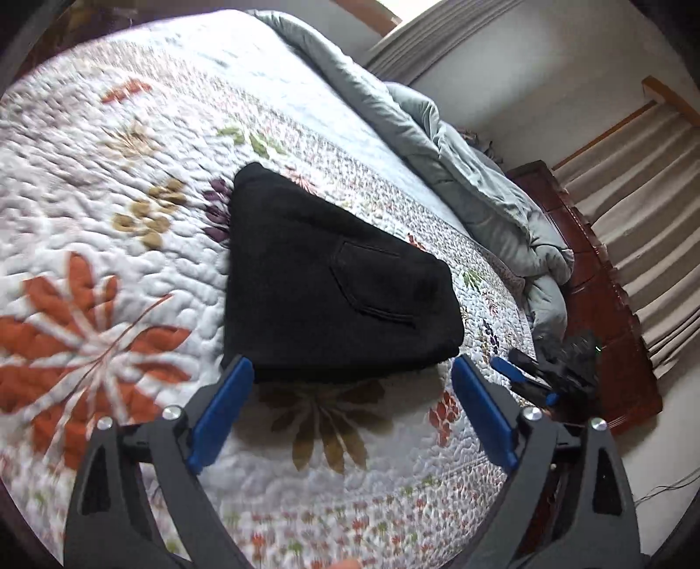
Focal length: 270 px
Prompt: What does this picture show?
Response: A gripper with blue pads is held over a bed with a floral quilted cover, where a folded black garment lies near a bunched-up grey-green duvet.

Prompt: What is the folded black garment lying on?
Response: It is lying on the white quilted bedspread with a floral pattern.

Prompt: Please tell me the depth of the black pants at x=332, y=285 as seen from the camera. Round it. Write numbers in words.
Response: Nine inches.

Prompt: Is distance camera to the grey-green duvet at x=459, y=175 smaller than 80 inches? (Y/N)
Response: Y.

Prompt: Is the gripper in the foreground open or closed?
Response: It is open.

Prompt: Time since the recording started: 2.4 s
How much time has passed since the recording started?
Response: 2.4 seconds have passed since the recording started.

